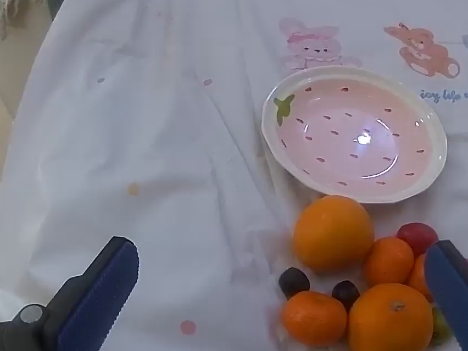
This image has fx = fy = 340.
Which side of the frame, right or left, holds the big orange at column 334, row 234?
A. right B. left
A
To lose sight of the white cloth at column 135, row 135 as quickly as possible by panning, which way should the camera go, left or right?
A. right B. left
A
